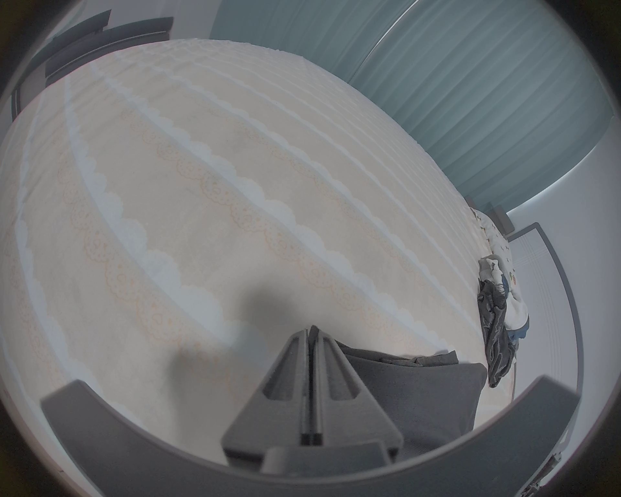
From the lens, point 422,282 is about 17 centimeters away.
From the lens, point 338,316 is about 11 centimeters away.
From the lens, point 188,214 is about 9 centimeters away.
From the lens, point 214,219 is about 9 centimeters away.
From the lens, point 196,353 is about 6 centimeters away.
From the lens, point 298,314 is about 10 centimeters away.
